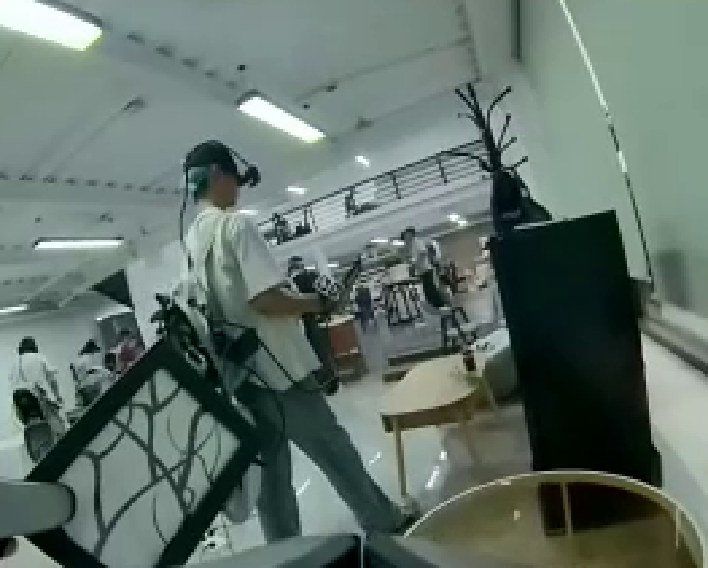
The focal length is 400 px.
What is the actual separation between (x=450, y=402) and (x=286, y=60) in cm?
272.7

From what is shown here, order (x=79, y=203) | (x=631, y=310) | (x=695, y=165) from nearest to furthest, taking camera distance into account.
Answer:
(x=695, y=165) < (x=631, y=310) < (x=79, y=203)

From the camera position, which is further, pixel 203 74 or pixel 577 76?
pixel 203 74

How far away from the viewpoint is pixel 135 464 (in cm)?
22.8

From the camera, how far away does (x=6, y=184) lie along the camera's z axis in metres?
3.010

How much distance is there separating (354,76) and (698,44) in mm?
3149

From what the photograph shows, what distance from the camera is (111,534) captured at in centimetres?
20.0

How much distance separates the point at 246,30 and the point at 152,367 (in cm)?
289.1

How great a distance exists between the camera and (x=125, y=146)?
3.406 meters

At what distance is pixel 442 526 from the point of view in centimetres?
86.4

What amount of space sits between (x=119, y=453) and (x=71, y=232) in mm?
5701

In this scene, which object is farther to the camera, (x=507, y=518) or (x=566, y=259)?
(x=566, y=259)

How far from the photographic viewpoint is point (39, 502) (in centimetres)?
17.0

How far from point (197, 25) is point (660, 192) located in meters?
2.609

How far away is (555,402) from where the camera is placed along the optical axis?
116.7cm

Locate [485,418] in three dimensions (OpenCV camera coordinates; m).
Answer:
(0.852, 0.855, 2.447)

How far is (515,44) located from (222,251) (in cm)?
291.5

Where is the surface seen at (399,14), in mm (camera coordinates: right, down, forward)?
(313, -1954, 2734)

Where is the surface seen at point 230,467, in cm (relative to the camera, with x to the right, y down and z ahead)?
(-9.1, 13.0, 26.9)

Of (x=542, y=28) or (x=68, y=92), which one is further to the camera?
(x=68, y=92)

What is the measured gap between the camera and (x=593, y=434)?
112.9cm

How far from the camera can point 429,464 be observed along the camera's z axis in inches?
81.52

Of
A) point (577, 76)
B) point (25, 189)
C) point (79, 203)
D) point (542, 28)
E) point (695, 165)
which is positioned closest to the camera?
point (695, 165)
